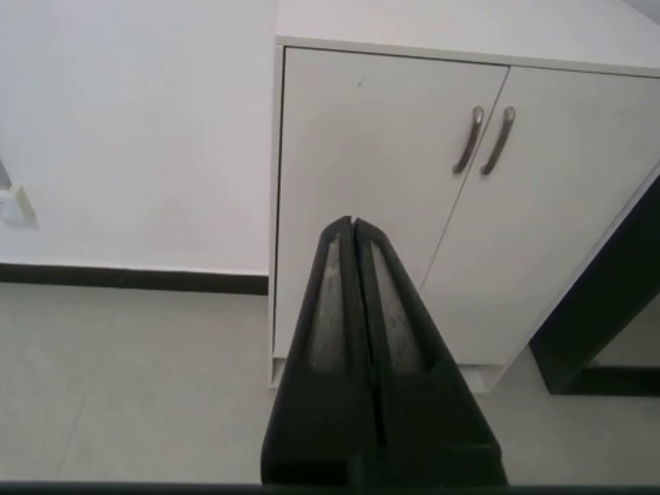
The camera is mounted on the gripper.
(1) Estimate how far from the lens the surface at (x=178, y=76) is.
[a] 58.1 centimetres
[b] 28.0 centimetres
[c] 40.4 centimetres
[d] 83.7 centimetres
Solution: d
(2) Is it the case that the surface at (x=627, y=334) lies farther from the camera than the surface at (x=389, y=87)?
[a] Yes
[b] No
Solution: a
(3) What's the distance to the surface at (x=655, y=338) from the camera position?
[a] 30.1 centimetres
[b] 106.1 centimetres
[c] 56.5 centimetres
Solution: b
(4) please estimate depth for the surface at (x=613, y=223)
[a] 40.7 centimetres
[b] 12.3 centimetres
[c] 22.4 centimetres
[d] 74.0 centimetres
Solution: d
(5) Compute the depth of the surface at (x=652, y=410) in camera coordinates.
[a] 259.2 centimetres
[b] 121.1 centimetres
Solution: b
